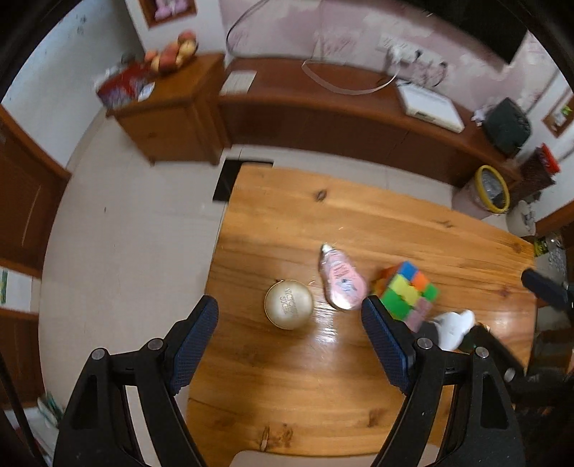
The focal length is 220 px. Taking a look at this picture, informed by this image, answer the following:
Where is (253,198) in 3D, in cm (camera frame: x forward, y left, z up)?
(27.2, 4.4, 5.3)

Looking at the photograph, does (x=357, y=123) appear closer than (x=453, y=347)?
No

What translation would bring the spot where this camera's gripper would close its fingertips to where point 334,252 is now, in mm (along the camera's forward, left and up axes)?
(110, -52, 22)

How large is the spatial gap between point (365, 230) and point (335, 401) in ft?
0.696

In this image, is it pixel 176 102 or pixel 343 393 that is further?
pixel 176 102

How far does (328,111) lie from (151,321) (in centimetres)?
118.5

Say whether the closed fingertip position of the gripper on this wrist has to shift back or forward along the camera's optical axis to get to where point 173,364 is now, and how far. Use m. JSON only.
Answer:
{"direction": "back", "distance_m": 0.068}

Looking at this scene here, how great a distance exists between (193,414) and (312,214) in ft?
0.979

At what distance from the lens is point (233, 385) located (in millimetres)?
208

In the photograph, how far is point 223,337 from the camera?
0.736 ft

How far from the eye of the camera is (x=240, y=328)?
22.8 cm

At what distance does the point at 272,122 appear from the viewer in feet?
2.867

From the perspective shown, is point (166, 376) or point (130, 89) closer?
point (166, 376)

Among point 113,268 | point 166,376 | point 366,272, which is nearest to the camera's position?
point 166,376

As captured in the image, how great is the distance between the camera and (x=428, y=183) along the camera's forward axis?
1034mm

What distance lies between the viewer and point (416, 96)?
27.93 inches

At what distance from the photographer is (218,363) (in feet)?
0.706

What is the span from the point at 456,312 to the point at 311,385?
8.71 inches

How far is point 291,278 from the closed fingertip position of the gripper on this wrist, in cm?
11.5

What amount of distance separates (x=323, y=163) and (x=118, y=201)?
3.863ft

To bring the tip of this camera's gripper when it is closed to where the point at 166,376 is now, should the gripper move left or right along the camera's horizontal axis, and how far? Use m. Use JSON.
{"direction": "left", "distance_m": 0.042}

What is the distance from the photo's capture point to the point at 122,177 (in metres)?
1.043

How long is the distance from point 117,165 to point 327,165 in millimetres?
1331

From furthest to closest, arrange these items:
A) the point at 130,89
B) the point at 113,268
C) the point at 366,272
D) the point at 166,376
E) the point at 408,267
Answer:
the point at 113,268, the point at 130,89, the point at 366,272, the point at 408,267, the point at 166,376

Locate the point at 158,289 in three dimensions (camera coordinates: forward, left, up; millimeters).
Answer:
(864, 593, -224)

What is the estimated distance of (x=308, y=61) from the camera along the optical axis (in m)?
0.820

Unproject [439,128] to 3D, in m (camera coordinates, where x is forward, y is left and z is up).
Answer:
(0.712, -0.670, 0.497)
